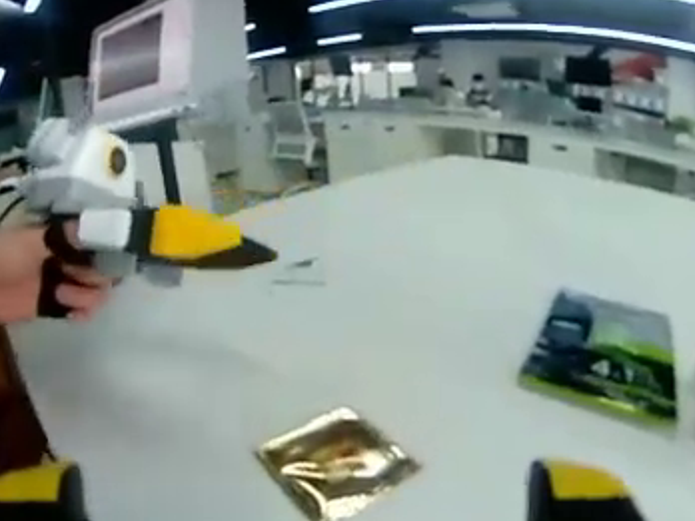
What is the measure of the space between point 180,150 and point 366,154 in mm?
1367

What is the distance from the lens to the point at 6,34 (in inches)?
35.80

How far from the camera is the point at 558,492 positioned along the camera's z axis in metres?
0.081

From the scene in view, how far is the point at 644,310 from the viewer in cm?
31.0

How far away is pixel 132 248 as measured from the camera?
204 millimetres

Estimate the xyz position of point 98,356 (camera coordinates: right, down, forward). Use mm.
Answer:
(-196, 74, 283)

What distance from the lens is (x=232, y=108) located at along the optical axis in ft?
13.410

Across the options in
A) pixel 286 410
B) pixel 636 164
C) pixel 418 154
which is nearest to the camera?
pixel 286 410

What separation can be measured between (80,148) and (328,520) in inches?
10.75

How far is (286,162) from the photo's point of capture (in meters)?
3.584

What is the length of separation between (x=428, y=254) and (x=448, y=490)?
30.6 centimetres

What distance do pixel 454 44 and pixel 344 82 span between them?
4.626 ft

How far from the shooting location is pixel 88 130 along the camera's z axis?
0.248 meters

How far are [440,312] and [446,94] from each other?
456.1 centimetres

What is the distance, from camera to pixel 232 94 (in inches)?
159.74

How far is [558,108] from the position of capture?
12.750 feet

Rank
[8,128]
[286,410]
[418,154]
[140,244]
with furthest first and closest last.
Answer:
1. [8,128]
2. [418,154]
3. [286,410]
4. [140,244]

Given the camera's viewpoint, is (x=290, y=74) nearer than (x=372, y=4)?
No

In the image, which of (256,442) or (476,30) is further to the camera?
(476,30)

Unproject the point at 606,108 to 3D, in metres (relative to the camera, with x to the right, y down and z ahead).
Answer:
(2.854, -1.679, 3.726)

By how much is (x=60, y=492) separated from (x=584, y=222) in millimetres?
667

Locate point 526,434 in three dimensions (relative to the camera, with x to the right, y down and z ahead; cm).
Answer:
(10.3, 9.5, 20.5)

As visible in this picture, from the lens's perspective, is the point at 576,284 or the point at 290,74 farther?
the point at 290,74
